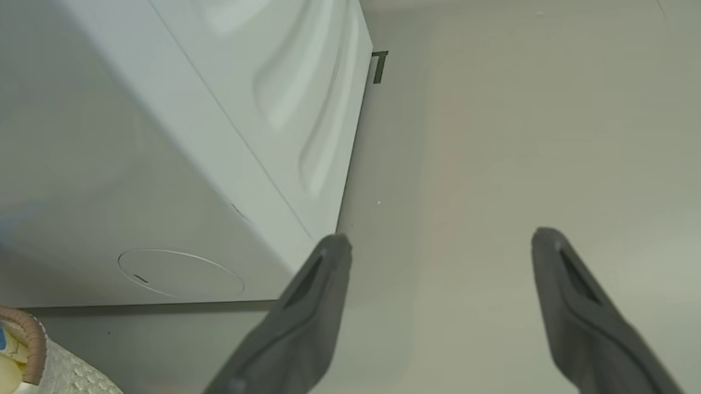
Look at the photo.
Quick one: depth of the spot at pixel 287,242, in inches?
~16.0 in
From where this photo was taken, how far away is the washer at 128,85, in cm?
~26.1 cm
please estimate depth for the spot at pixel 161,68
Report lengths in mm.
~282 mm
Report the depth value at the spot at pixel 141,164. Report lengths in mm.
~313 mm
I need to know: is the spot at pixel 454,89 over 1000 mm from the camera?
no
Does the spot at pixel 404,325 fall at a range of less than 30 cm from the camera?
no
